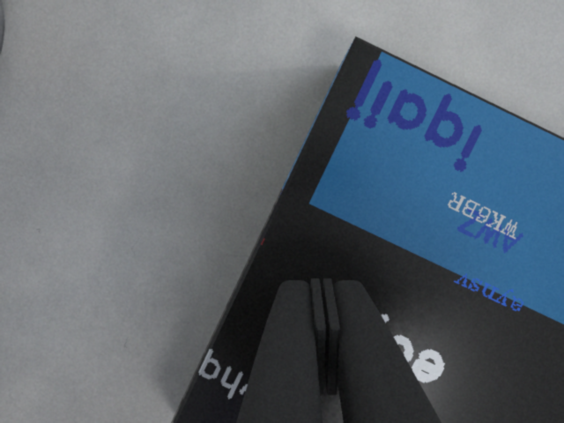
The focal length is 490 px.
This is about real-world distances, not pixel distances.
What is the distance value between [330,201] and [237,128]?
1.64 inches

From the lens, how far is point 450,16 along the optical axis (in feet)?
0.44

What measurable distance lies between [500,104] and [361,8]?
0.05 m

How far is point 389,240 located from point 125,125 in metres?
0.08

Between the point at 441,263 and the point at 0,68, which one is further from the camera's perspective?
the point at 0,68

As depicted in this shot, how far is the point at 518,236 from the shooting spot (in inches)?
4.33

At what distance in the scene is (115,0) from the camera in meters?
0.13

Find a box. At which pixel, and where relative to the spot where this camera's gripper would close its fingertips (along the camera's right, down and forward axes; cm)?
(418, 243), offset (2.2, -1.4, 0.1)

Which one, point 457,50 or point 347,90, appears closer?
point 347,90

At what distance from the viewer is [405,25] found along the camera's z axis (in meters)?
0.14

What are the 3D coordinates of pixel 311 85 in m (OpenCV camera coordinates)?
(0.008, -0.035, 0.136)

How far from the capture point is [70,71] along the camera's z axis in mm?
136

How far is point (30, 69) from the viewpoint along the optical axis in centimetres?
13.5

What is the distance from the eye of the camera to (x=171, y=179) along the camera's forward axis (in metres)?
0.14

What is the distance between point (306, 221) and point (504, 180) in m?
0.04

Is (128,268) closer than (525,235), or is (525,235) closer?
(525,235)

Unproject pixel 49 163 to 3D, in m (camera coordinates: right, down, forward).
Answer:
(-0.065, -0.014, 0.137)

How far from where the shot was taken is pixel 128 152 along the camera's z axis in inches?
5.40
